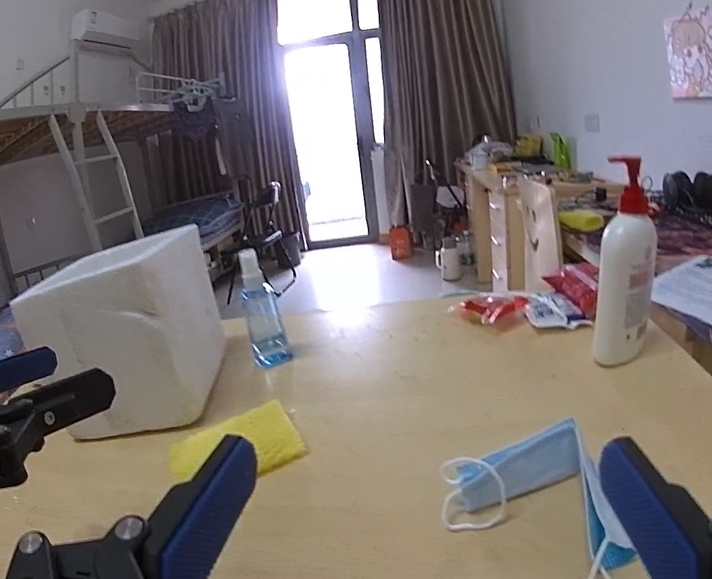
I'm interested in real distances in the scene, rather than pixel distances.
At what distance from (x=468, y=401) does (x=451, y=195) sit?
9.090 feet

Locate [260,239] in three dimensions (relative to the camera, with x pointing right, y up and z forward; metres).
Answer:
(-0.693, 0.360, 2.939)

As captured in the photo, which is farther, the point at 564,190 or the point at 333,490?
the point at 564,190

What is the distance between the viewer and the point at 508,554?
0.620ft

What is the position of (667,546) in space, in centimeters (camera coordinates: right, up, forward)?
(6.0, -5.1, 5.3)

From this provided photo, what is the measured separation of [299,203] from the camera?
12.349 ft

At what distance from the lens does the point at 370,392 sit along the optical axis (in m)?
0.375

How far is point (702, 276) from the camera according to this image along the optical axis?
18.90 inches

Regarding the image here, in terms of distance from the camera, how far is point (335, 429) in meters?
0.331

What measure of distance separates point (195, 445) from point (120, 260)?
0.266 m

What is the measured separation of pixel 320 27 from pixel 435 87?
4.145 feet

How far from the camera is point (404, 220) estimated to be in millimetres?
3586

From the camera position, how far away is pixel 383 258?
3.398 m

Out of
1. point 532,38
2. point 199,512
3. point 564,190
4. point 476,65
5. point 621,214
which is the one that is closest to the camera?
point 199,512

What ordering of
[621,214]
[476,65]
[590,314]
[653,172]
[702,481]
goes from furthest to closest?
1. [476,65]
2. [653,172]
3. [590,314]
4. [621,214]
5. [702,481]

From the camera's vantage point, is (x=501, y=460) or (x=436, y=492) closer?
(x=501, y=460)

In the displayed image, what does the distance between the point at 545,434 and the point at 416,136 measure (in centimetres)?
343.8

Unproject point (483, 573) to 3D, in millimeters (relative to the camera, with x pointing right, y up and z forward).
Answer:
(64, -156, 181)

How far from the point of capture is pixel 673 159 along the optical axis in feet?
3.412

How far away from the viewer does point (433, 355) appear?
1.377 feet

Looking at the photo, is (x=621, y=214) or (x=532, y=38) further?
(x=532, y=38)

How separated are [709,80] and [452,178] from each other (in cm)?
261.0

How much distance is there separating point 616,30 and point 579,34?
1.391ft
